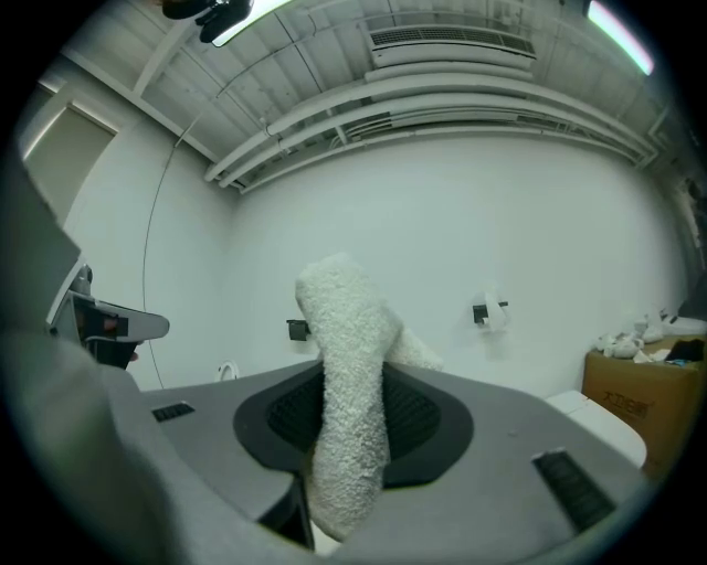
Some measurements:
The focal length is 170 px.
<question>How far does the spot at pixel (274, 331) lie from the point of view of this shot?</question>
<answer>Roughly 122.7 centimeters.</answer>
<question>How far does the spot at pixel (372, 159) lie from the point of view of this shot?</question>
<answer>Roughly 127.6 centimeters.</answer>
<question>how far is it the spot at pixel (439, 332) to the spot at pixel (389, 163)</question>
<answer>Roughly 131.4 centimeters.</answer>
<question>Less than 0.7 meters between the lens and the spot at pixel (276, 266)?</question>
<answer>Nope.</answer>
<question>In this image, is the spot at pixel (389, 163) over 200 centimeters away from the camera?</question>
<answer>Nope.</answer>
